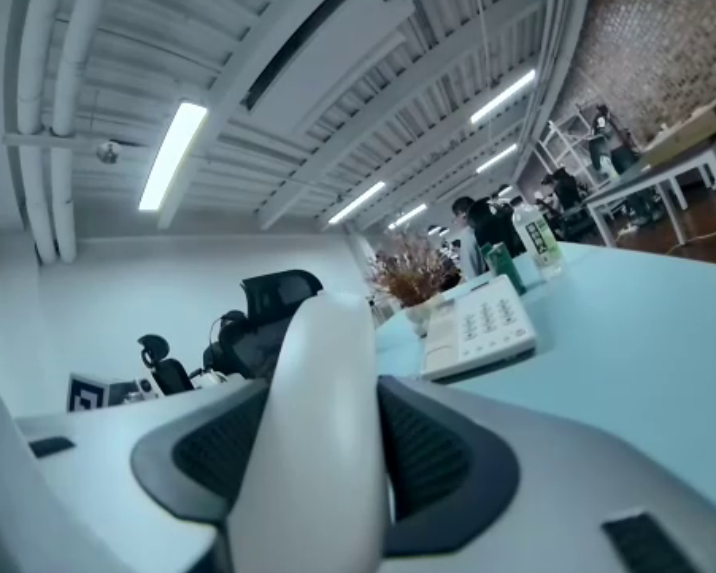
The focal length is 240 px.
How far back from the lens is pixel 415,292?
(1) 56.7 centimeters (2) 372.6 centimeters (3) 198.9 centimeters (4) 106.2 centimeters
1
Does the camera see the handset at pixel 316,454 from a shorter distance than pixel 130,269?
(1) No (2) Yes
2
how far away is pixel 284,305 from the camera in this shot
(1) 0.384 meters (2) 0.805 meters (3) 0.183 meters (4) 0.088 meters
2
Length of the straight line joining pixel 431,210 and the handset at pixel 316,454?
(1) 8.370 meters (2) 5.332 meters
2
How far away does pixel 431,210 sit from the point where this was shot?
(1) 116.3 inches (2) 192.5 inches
2
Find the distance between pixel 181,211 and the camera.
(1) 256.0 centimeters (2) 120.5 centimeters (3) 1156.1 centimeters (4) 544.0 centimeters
1
